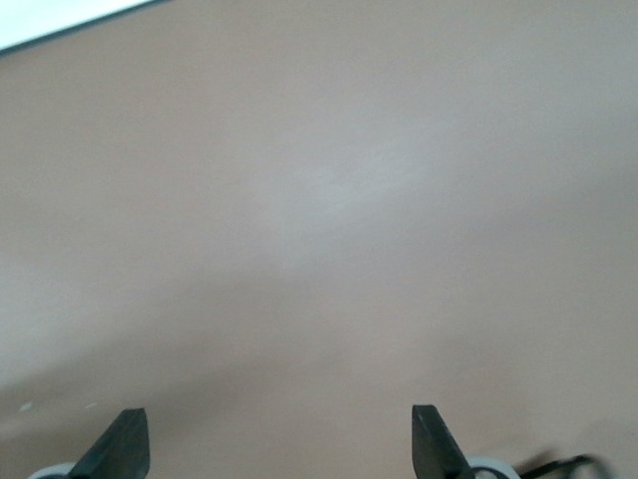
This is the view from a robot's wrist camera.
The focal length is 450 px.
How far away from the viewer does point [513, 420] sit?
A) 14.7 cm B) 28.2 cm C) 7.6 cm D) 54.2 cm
D)
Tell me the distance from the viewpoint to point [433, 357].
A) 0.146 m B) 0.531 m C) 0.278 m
B)
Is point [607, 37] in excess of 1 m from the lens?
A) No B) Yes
A)
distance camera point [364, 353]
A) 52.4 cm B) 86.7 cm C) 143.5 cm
A)
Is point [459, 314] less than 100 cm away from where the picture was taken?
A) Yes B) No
A)
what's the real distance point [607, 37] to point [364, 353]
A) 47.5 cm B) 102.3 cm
A)
